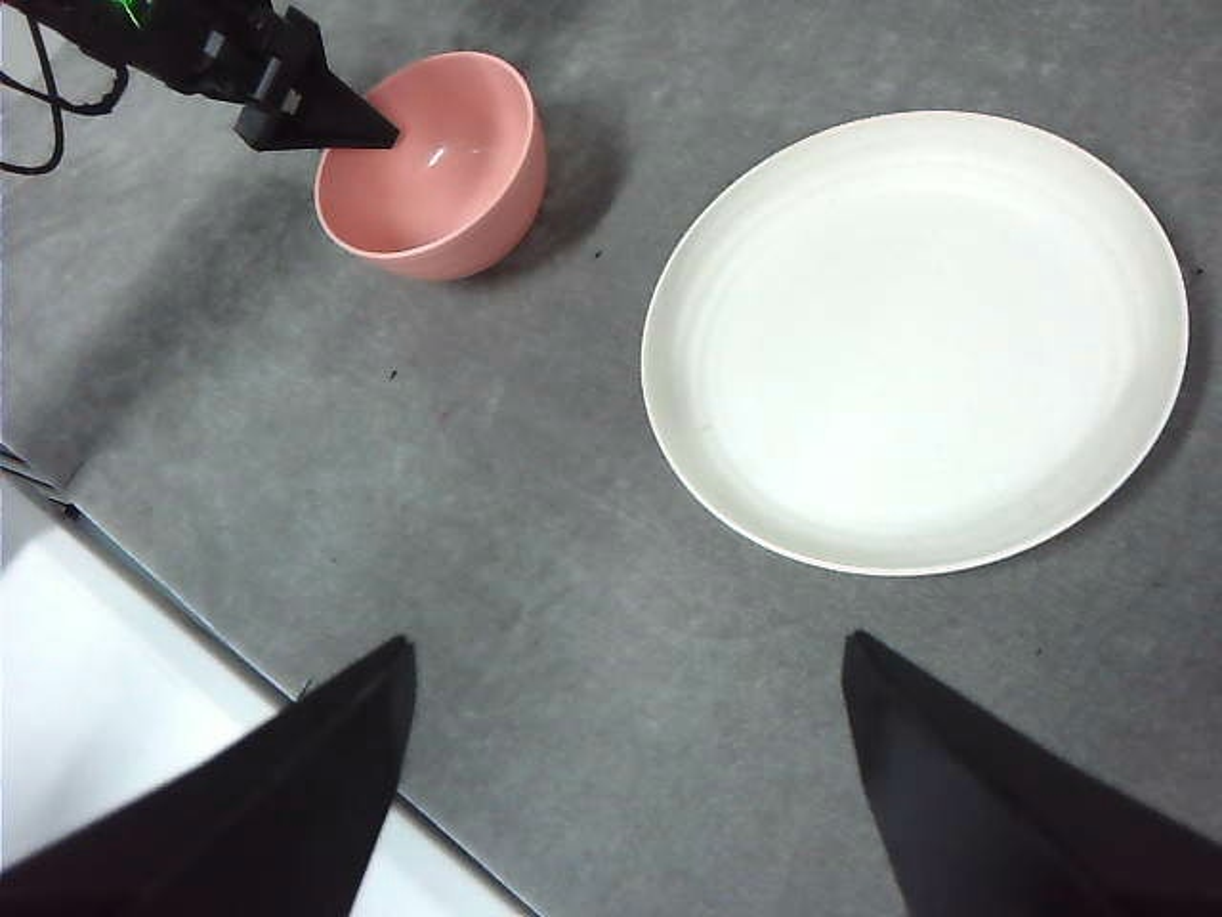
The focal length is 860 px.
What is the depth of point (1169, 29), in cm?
37.1
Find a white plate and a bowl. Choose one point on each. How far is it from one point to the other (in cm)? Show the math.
White plate: at (913, 352), depth ≈ 35.1 cm
Bowl: at (440, 205), depth ≈ 46.9 cm
Gap across the image ≈ 23.7 cm
Depth gap = 46.9 - 35.1 = 11.8 cm
Straight-line distance = sqrt(gap across the image^2 + depth gap^2) = sqrt(23.7^2 + 11.8^2) = 26.5 cm
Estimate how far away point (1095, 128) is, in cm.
36.5
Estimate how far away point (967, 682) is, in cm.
30.3
